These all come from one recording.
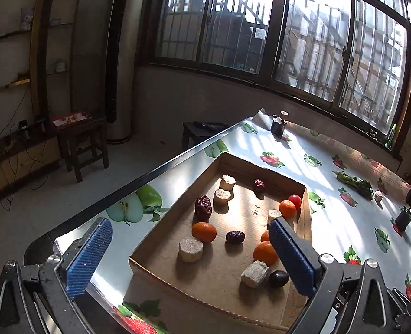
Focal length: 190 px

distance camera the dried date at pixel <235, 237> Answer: around 24.6 centimetres
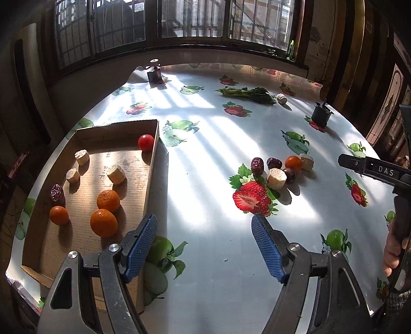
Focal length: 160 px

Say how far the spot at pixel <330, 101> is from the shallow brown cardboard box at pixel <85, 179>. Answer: around 173.9 centimetres
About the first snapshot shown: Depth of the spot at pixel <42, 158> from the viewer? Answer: around 107.5 centimetres
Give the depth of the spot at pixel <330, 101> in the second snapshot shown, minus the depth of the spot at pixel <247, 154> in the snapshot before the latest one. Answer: 50.2 centimetres
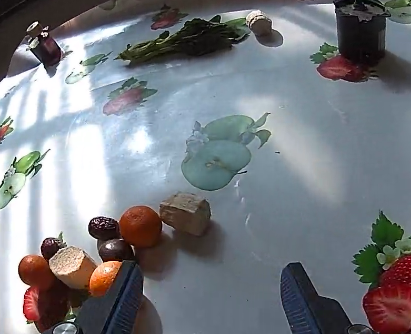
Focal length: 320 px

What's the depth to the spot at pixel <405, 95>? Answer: around 26.9 centimetres
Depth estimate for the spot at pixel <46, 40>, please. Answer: around 61.8 centimetres
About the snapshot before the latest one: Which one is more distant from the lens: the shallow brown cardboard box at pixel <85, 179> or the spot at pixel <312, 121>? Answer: the spot at pixel <312, 121>
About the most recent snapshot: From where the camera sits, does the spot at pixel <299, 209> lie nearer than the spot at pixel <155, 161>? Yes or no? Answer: yes
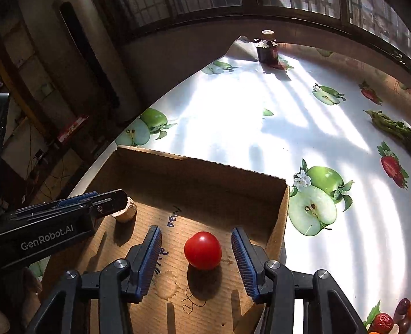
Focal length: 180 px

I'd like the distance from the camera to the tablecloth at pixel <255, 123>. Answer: around 24.6 centimetres
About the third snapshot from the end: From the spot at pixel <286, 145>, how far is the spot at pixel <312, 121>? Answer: around 22.0 centimetres
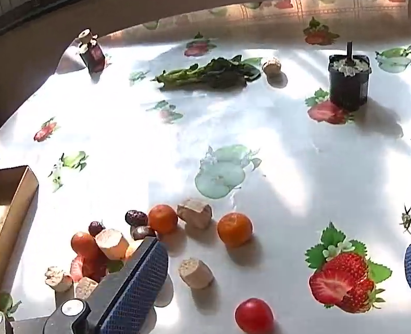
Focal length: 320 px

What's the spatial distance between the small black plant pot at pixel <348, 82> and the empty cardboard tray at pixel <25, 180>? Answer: around 48.5 centimetres
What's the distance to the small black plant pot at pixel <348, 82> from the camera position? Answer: around 38.6 centimetres
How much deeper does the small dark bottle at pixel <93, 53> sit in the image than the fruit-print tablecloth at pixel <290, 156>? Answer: around 37.1 centimetres
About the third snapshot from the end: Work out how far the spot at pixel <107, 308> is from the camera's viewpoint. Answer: around 8.7 centimetres
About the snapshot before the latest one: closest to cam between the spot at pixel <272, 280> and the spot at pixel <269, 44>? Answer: the spot at pixel <272, 280>
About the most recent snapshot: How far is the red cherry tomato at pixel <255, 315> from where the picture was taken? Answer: around 22.6 centimetres
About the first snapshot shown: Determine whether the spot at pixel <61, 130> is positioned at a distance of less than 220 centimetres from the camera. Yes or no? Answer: yes
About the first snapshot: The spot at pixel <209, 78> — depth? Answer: around 147.2 centimetres
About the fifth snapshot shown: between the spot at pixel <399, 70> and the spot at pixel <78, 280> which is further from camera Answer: the spot at pixel <399, 70>
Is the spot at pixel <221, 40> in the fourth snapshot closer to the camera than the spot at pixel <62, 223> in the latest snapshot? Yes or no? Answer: no
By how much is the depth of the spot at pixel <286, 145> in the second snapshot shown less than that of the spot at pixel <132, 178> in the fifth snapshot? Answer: 11.7 centimetres
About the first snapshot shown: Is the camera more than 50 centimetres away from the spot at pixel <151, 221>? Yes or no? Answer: no
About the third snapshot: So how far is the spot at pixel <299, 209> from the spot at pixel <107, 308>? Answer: around 16.6 centimetres
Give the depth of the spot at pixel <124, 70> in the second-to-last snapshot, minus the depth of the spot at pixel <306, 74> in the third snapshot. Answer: 114.4 centimetres
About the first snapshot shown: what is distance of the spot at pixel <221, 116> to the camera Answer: around 156.4 centimetres
